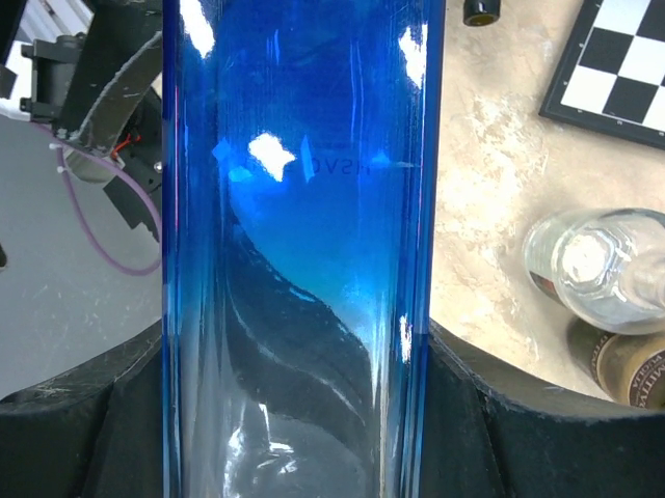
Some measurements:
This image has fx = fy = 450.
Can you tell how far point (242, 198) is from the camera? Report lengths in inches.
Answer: 4.0
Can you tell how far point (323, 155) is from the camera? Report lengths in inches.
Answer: 3.9
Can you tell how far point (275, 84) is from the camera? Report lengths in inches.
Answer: 3.9
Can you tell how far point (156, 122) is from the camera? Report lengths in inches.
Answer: 20.6
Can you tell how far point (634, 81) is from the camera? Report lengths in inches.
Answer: 16.8
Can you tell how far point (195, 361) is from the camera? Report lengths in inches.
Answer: 4.0
